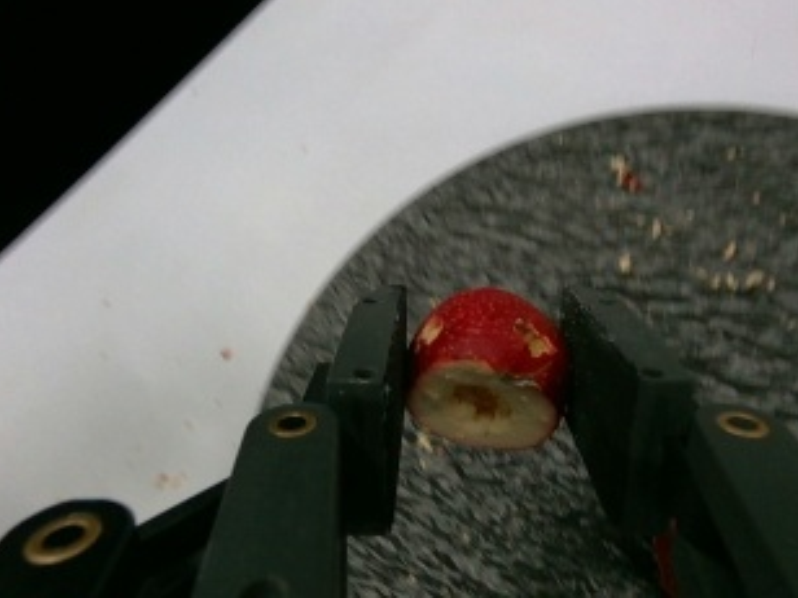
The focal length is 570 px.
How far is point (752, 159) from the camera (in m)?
0.16
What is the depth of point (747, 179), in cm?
15.8
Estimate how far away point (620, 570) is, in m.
0.13
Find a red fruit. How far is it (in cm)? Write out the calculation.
Pixel: (483, 399)
Endpoints: (416, 361), (563, 374)
Apparent size = √((563 − 416)² + (374 − 361)²) = 148 px
Physical size ≈ 2.4 cm
Distance from the camera = focal length × physical size ÷ apparent size = 570 × 2.4 ÷ 148 = 9.2 cm
